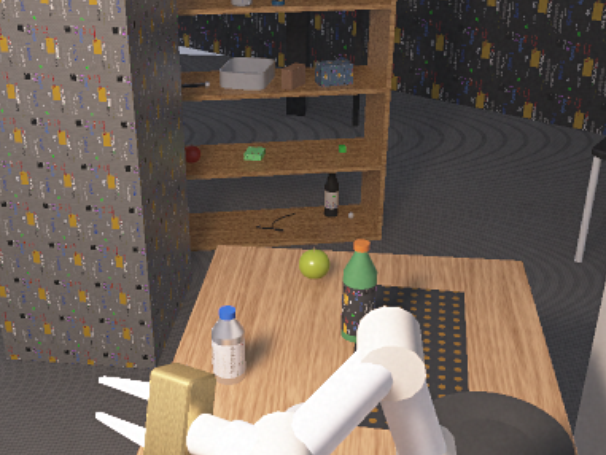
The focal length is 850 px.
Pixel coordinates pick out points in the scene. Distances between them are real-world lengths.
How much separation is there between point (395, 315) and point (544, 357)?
28.90 inches

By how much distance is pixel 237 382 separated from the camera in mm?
1558

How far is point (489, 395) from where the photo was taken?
4.942 ft

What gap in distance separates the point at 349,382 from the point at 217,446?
0.165 m

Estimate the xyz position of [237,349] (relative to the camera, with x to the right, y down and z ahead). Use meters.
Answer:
(-0.118, 0.220, 1.527)

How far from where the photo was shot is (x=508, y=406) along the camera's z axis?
148.7 centimetres

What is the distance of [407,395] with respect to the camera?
3.268 ft

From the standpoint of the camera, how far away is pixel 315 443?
0.924 meters

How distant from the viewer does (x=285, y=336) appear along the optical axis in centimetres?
170.2

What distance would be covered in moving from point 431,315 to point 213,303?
46.1cm

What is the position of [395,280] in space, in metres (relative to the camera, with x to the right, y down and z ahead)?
(0.206, 0.120, 1.912)

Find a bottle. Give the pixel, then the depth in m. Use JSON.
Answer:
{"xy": [358, 290], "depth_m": 1.632}

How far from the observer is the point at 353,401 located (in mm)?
954

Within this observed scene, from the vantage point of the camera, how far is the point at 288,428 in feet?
3.047

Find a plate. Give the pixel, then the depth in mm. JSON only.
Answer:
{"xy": [505, 443], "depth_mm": 1416}
